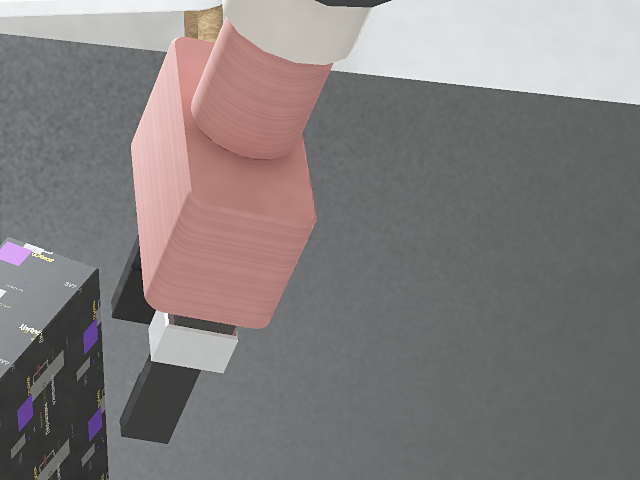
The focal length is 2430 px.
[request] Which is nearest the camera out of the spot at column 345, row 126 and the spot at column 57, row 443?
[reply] The spot at column 57, row 443.
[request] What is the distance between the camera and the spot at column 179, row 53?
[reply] 3.2 ft.
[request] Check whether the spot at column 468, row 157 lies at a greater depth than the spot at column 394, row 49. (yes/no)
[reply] No.
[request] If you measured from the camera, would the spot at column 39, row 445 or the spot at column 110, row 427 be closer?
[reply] The spot at column 39, row 445.
